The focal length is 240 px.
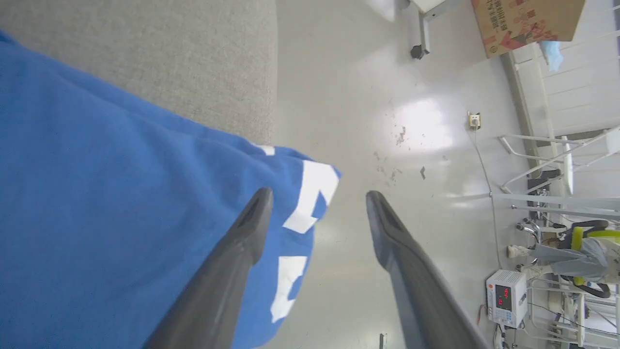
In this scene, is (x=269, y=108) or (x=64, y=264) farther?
(x=269, y=108)

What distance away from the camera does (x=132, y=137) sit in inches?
5.32

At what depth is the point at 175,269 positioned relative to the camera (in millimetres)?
143

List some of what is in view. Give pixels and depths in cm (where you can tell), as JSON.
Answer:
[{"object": "pale floor", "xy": [387, 97]}, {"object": "garment", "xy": [120, 194], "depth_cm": 13.0}]

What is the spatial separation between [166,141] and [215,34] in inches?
3.60

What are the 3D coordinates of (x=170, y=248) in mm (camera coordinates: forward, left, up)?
(143, 84, -45)

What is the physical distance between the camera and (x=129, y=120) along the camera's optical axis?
0.135m

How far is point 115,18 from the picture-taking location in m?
0.132

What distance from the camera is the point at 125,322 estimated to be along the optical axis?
127mm

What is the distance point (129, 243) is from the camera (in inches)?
5.17

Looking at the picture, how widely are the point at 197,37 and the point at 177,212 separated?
0.121 metres

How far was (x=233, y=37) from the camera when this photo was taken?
0.621ft

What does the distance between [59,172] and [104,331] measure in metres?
0.086

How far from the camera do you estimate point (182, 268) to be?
14.4 cm

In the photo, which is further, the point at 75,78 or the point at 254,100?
the point at 254,100

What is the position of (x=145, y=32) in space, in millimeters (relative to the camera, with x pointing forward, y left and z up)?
(142, 100, 86)

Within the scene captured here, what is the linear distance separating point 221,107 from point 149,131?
0.174ft

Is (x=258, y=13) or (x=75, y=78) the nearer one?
(x=75, y=78)
